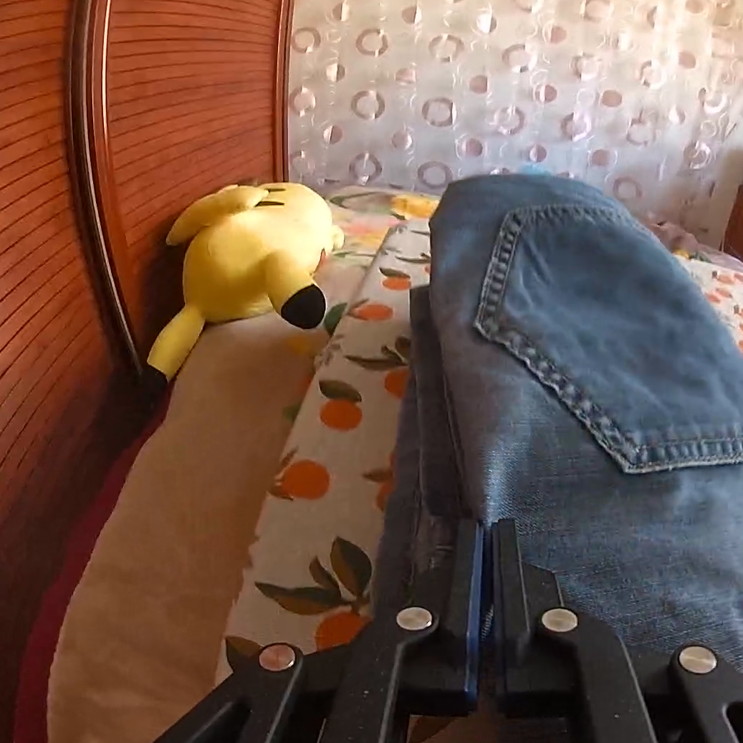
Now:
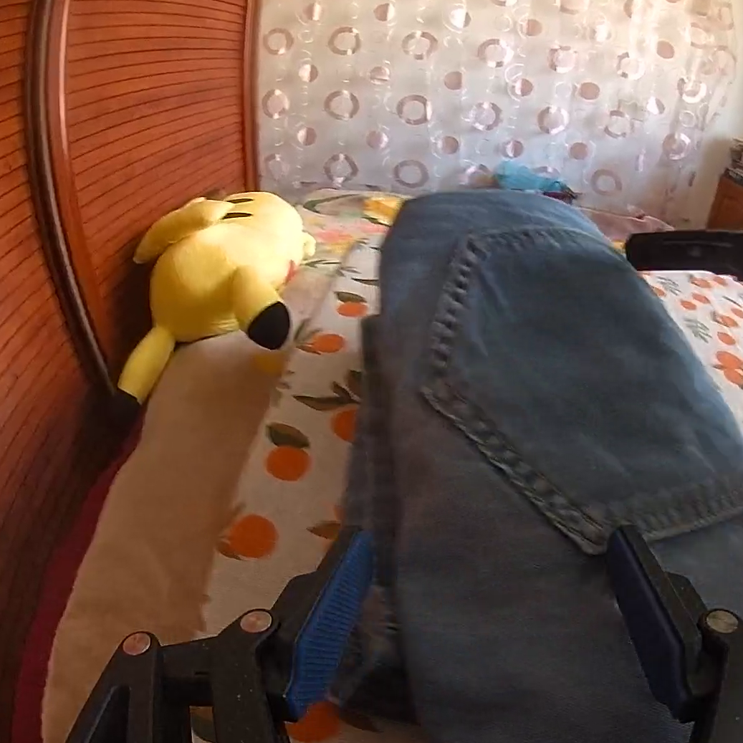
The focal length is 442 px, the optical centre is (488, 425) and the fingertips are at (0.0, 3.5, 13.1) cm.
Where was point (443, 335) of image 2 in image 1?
[492, 287]
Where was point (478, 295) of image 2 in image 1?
[523, 259]
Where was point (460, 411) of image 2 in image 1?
[511, 339]
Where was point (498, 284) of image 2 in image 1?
[540, 251]
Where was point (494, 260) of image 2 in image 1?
[536, 231]
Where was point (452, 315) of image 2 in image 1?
[500, 273]
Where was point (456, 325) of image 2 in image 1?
[504, 280]
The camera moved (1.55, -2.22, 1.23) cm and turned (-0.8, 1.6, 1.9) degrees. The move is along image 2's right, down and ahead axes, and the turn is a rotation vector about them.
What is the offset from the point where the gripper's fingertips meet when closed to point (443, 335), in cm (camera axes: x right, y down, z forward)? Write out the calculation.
Same point in image 1: (492, 287)
Lens distortion: small
Corrected for the turn = (492, 287) rotated by (0.8, -1.6, -1.9) degrees = (475, 280)
Disparity in y = 280 - 335 = -55 px
Pixels from centre = 280 - 425 = -145 px
Depth = (focal length * move down - pixels from centre * move ahead) / disparity = (442 * (-2.22) - (-145) * 1.23) / (-55) = (-981.24 - (-178.35)) / (-55) = -802.89 / (-55) = 14.6 cm
Right of the camera = (x - centre x) * depth / focal length = (443 - 488) * 14.6 / 442 = -1.5 cm
Down from the camera = (y - centre y) * depth / focal length = (335 - 425) * 14.6 / 442 = -3.0 cm
Offset = (right, down, depth) - fingertips = (-1.5, -3.0, 14.6) - (0.0, 3.5, 13.1) = (-1.5, -6.5, 1.5) cm
Between the fingers? no
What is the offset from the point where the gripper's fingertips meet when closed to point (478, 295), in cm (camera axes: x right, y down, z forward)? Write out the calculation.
Same point in image 1: (523, 259)
Lens distortion: too large to triangulate
Depth by eye ~ 16.3 cm
Right of the camera = (x - centre x) * depth / focal length = (478 - 488) * 16.3 / 442 = -0.4 cm
Down from the camera = (y - centre y) * depth / focal length = (295 - 425) * 16.3 / 442 = -4.8 cm
Offset = (right, down, depth) - fingertips = (-0.4, -4.8, 16.3) - (0.0, 3.5, 13.1) = (-0.4, -8.3, 3.2) cm
Between the fingers? no
